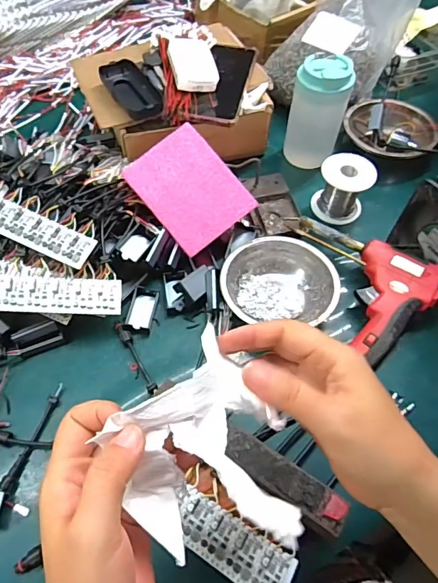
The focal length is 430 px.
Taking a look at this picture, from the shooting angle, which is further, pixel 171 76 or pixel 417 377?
pixel 171 76

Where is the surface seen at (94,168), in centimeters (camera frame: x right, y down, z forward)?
(-16.5, -16.3, 54.9)

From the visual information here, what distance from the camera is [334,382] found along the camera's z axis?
0.871 feet

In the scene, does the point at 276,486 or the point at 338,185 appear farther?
the point at 338,185

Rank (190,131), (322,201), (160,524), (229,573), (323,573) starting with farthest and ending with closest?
1. (322,201)
2. (190,131)
3. (323,573)
4. (229,573)
5. (160,524)

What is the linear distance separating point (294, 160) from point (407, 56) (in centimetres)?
33.3

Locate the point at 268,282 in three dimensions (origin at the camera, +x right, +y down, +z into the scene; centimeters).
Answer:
(5.9, -1.2, 53.5)

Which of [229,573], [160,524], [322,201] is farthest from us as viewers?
[322,201]

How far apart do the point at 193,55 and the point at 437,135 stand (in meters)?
0.36

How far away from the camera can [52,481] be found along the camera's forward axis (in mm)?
229

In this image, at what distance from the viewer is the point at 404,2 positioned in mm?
631

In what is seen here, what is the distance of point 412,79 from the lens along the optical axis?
77.4 centimetres

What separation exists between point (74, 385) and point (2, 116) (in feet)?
1.64

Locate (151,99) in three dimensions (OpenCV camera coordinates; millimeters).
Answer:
(-91, -256, 558)

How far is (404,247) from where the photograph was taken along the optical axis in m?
0.54

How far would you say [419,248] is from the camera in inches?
20.85

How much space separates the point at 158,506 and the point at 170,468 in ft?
0.07

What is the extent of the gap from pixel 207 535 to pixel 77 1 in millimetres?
900

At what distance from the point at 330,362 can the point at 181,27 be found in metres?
0.58

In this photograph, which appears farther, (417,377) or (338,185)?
(338,185)

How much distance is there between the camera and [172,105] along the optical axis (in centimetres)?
55.3

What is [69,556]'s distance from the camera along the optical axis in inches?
7.97

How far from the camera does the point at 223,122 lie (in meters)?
0.55
